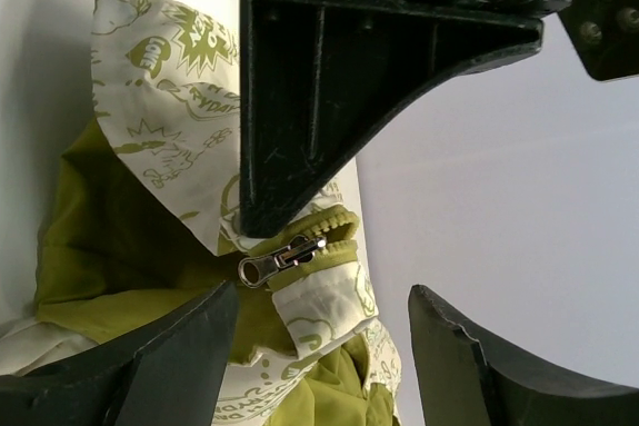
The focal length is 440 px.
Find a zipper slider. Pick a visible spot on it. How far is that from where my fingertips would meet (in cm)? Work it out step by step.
Where the fingertips would meet: pixel (320, 293), depth ≈ 14.9 cm
Zipper slider: pixel (256, 270), depth ≈ 17.0 cm
Ahead = object depth − fingertip depth = 17.0 − 14.9 = 2.1 cm
Right of the fingertips ≈ -2.6 cm
Down from the fingertips ≈ -0.6 cm
Straight-line distance = √(ahead² + right² + down²) = √(2.1² + (-2.6)² + (-0.6)²) = 3.4 cm
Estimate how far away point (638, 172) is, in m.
0.713
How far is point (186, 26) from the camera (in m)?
0.255
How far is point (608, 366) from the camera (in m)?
0.710
